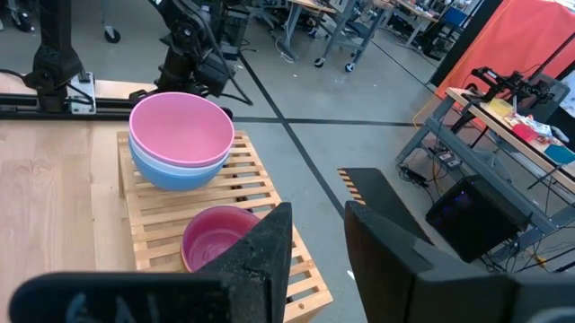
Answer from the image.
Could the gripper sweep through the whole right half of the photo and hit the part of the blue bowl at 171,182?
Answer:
no
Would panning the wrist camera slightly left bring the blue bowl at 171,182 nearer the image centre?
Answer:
yes
